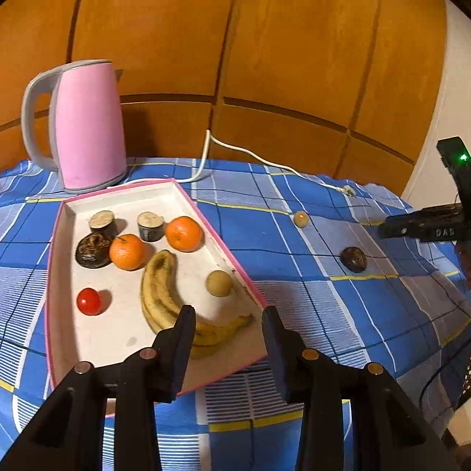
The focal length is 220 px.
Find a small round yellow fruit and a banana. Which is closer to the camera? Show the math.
Small round yellow fruit: at (218, 283), depth ≈ 21.2 cm
Banana: at (161, 303), depth ≈ 17.5 cm
Compare the depths: 17.5 < 21.2
Closer: banana
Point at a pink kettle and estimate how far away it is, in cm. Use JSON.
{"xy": [85, 118], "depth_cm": 25.4}
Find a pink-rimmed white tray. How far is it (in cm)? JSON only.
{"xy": [103, 339], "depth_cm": 16.6}
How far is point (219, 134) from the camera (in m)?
0.498
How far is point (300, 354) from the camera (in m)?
0.073
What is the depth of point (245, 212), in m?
0.362
